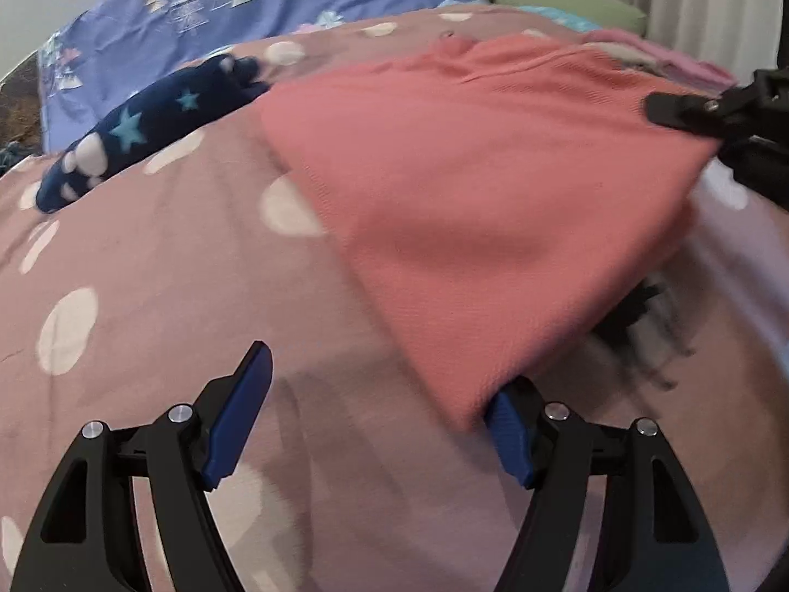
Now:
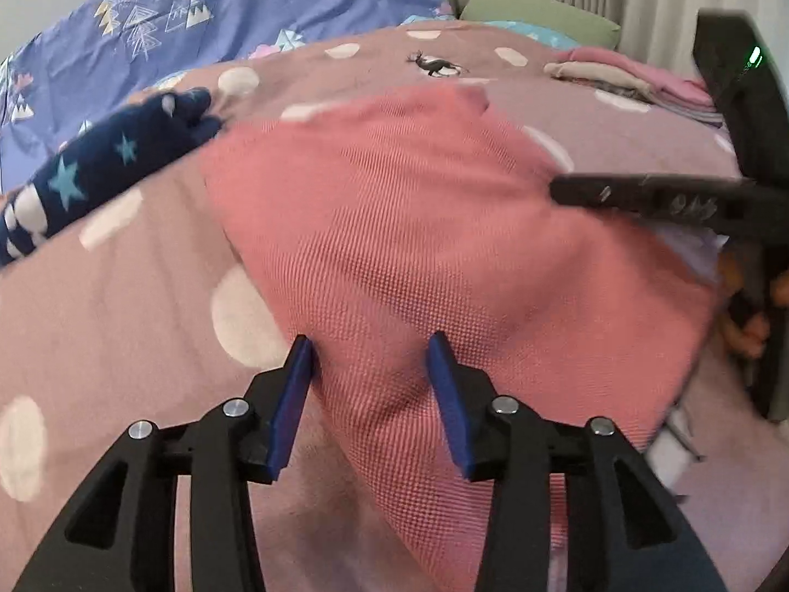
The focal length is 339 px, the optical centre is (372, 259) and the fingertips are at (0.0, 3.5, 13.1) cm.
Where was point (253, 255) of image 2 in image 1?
[309, 178]
